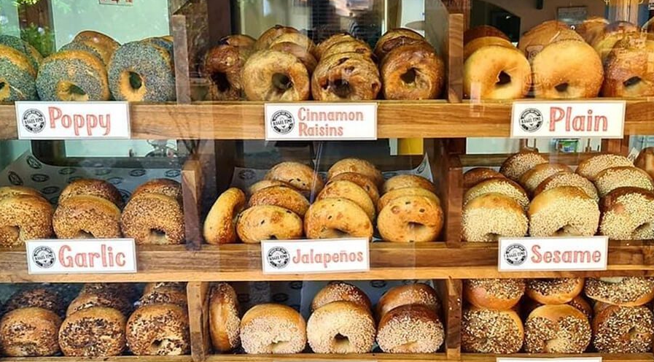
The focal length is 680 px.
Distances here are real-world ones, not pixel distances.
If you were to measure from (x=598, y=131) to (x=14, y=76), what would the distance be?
1076 mm

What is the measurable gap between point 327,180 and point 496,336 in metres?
0.47

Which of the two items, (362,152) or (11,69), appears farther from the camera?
(362,152)

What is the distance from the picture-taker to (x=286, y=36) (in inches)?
55.7

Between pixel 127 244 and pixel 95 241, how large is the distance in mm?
62

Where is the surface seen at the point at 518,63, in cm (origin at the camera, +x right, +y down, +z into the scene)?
(35, -21, 125)

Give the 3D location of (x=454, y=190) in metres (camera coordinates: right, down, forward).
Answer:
(0.24, 0.02, 1.28)

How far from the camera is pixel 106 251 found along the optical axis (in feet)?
4.21

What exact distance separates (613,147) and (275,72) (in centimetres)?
74

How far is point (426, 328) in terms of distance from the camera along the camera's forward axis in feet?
4.40

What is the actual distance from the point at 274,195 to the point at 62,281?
44cm

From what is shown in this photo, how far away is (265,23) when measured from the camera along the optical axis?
1566 millimetres

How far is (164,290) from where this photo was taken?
4.64ft

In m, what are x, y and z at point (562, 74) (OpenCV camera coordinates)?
(0.43, -0.19, 1.24)

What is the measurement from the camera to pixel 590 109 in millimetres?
1192

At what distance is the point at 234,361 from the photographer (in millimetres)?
1351

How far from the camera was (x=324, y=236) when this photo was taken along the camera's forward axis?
131 centimetres

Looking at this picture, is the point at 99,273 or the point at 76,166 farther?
the point at 76,166

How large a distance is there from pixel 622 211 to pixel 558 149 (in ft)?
0.79

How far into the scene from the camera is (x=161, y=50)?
1.27 meters
